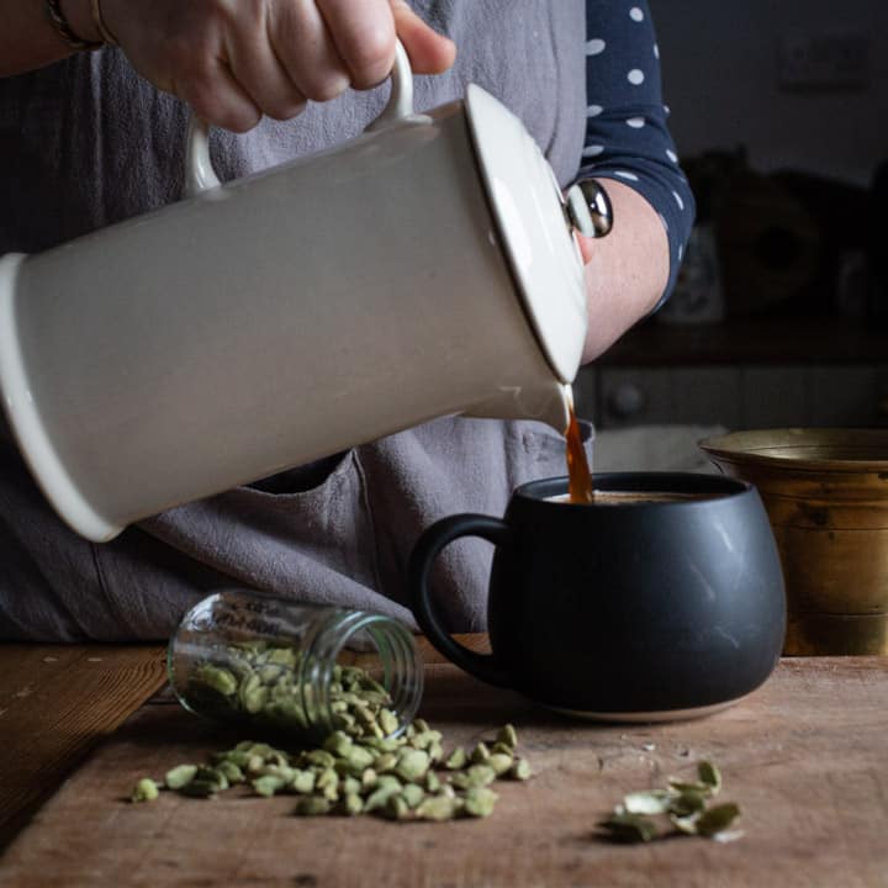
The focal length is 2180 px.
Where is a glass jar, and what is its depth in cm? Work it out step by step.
Position in the image: (295, 666)
Opposite edges: (169, 649), (421, 683)
Apparent size = √((421 − 169)² + (683 − 649)²) = 254 px
Actual size ≈ 9.1 cm
Distance = focal length × actual size ÷ apparent size = 2180 × 9.1 ÷ 254 = 78.1 cm
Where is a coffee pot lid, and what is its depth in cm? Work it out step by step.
Position in the image: (532, 230)
Opposite edges: (475, 84), (571, 380)
Apparent size = √((571 − 475)² + (380 − 84)²) = 311 px
Actual size ≈ 10.0 cm
Distance = focal length × actual size ÷ apparent size = 2180 × 10.0 ÷ 311 = 70.1 cm
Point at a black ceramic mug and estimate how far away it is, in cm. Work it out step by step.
Position in the image: (620, 595)
Opposite edges: (413, 595), (783, 595)
Apparent size = 783 − 413 = 370 px
Actual size ≈ 12.9 cm
Distance = focal length × actual size ÷ apparent size = 2180 × 12.9 ÷ 370 = 76.0 cm
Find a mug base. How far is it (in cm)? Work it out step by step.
Position in the image: (646, 714)
Opposite edges: (548, 707), (743, 697)
Apparent size = √((743 − 548)² + (707 − 697)²) = 195 px
Actual size ≈ 6.9 cm
Distance = focal length × actual size ÷ apparent size = 2180 × 6.9 ÷ 195 = 77.1 cm
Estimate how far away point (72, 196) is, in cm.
90.1
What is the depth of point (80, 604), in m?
0.935
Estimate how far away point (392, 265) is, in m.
0.701
